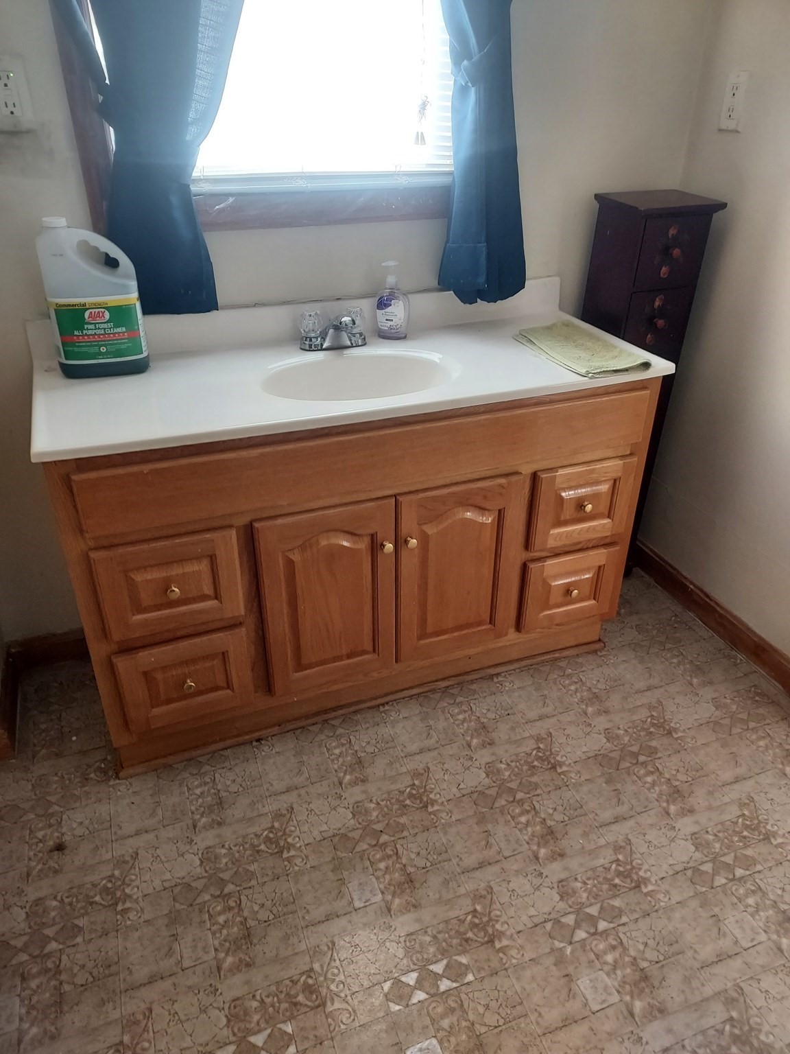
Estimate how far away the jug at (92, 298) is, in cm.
138.4
